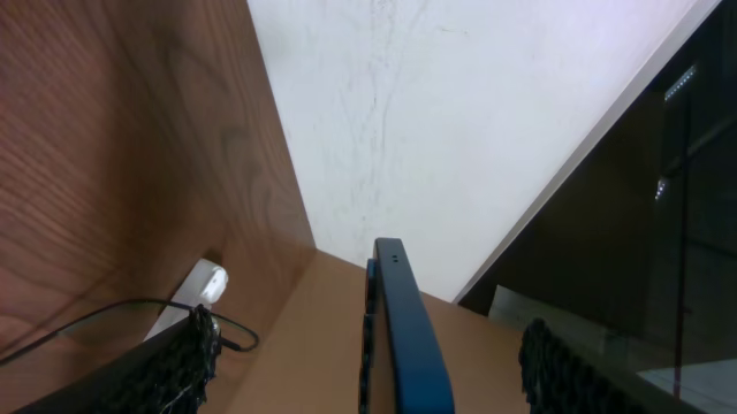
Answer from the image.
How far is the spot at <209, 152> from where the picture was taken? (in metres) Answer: about 0.413 metres
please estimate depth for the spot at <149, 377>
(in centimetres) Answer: about 7.3 centimetres
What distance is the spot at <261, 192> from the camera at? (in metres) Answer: about 0.569 metres
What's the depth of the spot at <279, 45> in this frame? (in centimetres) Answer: about 41.2 centimetres
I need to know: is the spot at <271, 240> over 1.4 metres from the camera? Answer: nope
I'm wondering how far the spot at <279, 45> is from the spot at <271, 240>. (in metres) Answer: about 0.363 metres
